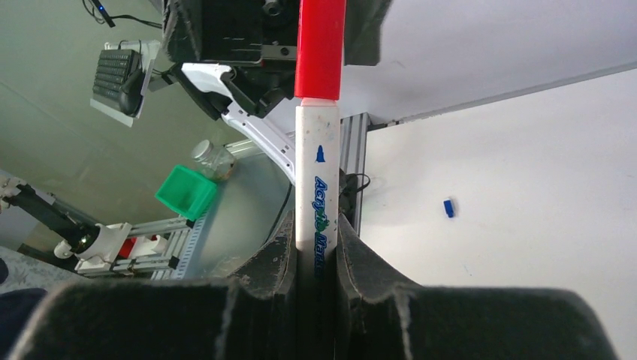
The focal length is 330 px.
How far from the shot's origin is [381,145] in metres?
0.783

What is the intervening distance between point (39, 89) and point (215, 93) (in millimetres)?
1084

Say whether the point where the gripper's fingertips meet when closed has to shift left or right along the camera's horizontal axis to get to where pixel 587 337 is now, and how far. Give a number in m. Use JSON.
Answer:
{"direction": "right", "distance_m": 0.028}

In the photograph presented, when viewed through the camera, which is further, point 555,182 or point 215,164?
point 215,164

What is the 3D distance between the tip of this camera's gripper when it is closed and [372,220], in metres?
0.534

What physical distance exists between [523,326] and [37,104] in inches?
66.66

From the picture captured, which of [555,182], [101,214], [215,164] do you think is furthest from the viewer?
[101,214]

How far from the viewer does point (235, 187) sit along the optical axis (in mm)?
940

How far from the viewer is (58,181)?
5.541 feet

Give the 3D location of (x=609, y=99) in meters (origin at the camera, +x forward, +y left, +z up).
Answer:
(0.594, -0.534, 0.150)

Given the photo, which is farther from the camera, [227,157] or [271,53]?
[227,157]

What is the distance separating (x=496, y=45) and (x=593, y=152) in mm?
286

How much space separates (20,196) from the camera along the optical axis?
0.851 meters

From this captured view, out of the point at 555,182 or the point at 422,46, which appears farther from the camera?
the point at 422,46

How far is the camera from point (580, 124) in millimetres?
589

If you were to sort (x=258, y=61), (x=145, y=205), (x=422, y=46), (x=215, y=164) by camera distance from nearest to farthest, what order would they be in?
(x=258, y=61) → (x=422, y=46) → (x=215, y=164) → (x=145, y=205)

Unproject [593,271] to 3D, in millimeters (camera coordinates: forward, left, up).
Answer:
(452, -383, -130)

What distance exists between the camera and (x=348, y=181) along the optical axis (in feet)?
2.388

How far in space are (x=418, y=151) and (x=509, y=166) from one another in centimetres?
18.4

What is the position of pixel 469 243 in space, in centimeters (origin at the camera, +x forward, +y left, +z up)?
(55.1, -25.3, -10.8)

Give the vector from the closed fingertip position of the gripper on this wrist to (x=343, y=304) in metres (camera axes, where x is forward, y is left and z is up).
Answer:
(-0.079, -0.007, -0.010)

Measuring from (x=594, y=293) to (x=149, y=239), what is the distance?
1.027 meters

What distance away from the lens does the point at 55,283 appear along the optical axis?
1.636 m

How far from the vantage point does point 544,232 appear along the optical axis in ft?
1.670

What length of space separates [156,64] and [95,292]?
37.09 inches

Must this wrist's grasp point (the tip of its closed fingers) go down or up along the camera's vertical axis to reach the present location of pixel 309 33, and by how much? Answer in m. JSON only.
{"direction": "up", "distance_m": 0.057}

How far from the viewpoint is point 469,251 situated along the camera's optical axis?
0.542 m
